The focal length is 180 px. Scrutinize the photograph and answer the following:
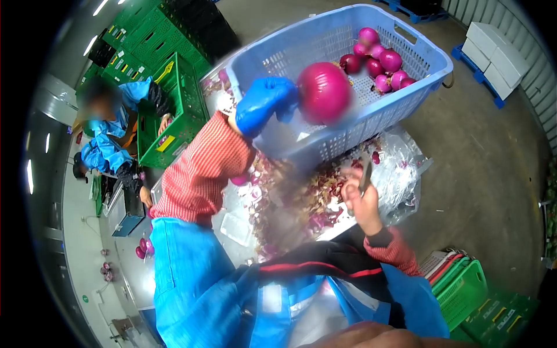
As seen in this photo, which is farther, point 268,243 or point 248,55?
point 268,243

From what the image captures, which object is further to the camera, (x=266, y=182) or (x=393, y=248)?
(x=266, y=182)

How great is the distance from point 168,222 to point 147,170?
42.81 inches

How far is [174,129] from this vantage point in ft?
2.003

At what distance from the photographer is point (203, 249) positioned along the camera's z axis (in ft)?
0.691

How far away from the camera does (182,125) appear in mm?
608

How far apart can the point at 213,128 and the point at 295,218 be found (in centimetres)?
39.9

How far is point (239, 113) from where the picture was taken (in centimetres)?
22.5

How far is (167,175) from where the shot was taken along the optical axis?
23.6 centimetres

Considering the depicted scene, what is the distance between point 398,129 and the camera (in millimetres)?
565

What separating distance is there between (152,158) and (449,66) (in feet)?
3.932

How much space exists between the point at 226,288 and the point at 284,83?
0.286 meters

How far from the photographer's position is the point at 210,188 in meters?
0.255

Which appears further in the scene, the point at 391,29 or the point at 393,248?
the point at 391,29

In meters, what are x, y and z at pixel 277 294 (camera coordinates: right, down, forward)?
(-0.027, 0.156, 0.189)

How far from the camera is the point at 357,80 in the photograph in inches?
24.88

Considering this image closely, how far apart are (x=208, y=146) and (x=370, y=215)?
1.018 ft

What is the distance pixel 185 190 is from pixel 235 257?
1.573 ft

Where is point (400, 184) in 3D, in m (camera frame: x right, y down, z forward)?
(0.312, 0.035, 0.479)

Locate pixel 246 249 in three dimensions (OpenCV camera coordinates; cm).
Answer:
(-19.2, 28.5, 60.1)

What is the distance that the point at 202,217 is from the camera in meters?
0.296
